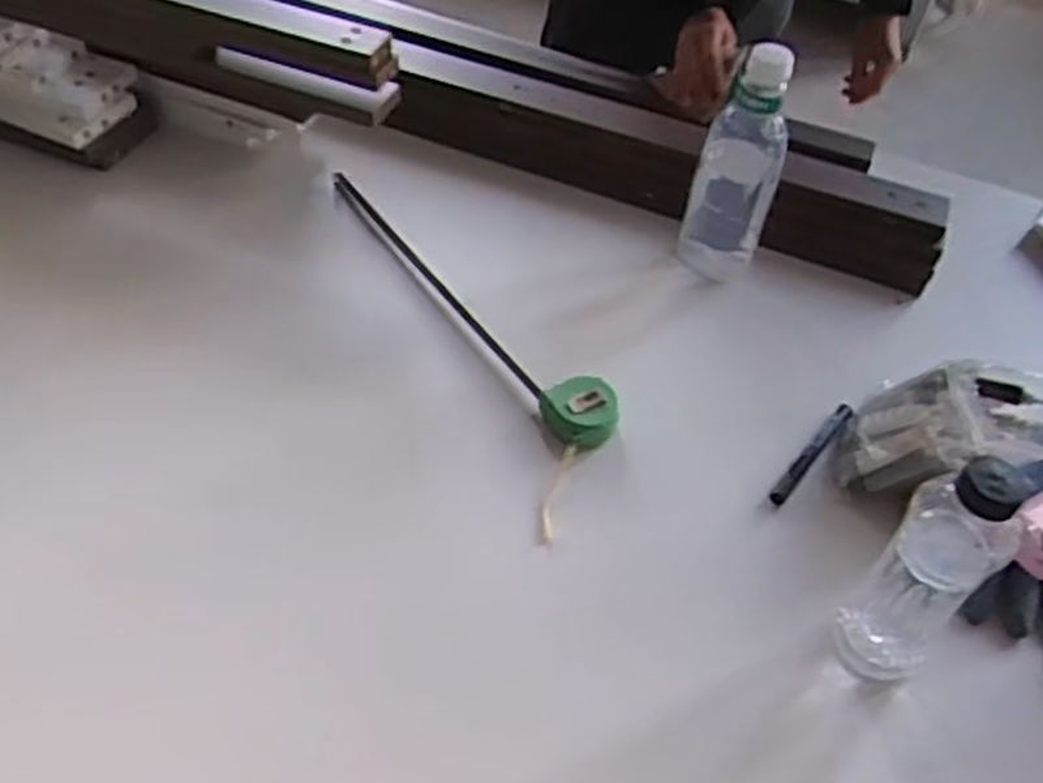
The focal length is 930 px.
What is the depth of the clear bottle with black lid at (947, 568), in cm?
65.1
